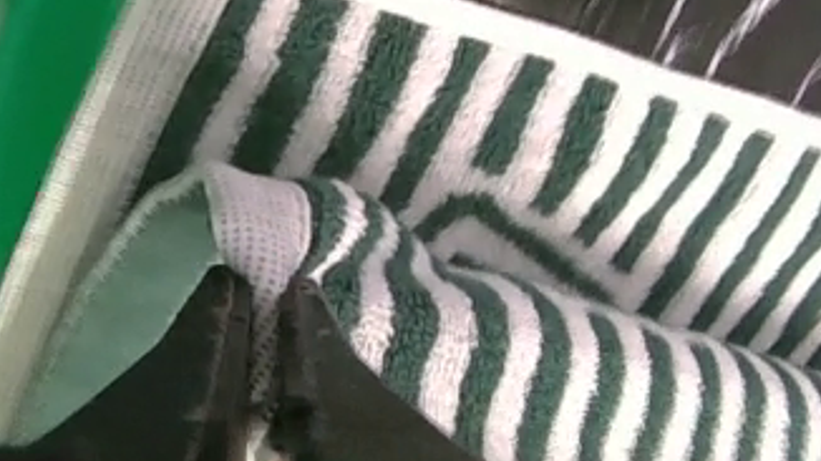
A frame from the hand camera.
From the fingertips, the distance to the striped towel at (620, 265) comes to 114 mm.
